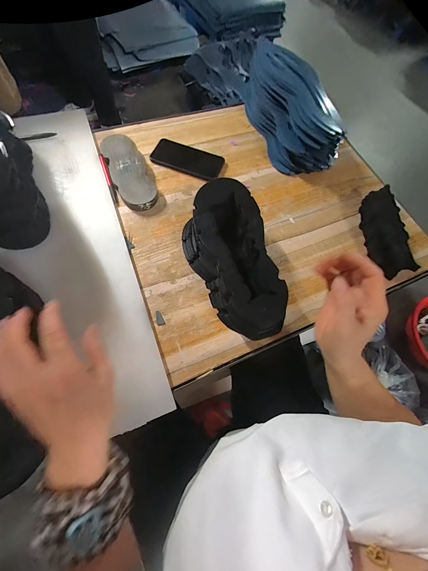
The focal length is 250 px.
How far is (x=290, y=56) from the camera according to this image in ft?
1.79

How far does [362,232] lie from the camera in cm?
52.9

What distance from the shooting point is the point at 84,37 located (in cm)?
151.0

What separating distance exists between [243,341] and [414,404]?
2.867 feet

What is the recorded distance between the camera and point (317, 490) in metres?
0.22

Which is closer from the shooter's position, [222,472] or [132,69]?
[222,472]

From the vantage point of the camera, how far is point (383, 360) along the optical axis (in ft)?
3.11

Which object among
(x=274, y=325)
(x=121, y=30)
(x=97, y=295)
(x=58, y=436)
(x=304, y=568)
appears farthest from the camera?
(x=121, y=30)

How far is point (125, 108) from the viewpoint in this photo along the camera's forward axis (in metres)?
1.67

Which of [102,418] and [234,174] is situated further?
[234,174]

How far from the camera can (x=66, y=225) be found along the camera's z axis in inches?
18.50

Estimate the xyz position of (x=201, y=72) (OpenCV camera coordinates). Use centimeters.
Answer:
(-6.6, -115.3, 134.1)

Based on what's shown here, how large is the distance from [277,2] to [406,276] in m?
2.60

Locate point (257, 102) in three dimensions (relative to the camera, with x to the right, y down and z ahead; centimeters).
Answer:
(10.9, -46.3, 62.7)

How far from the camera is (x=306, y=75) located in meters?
0.52

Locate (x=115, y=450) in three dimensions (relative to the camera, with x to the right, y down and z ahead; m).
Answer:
(-0.108, 0.181, 0.272)

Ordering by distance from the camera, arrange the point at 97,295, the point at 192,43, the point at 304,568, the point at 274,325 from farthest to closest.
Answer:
the point at 192,43
the point at 97,295
the point at 274,325
the point at 304,568

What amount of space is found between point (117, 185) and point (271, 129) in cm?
38.9

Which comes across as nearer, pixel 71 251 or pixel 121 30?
pixel 71 251

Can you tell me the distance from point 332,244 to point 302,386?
0.996 feet

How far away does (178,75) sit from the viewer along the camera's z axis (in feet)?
5.30

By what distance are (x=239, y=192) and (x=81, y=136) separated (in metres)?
0.40

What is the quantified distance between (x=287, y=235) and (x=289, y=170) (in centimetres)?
18.0
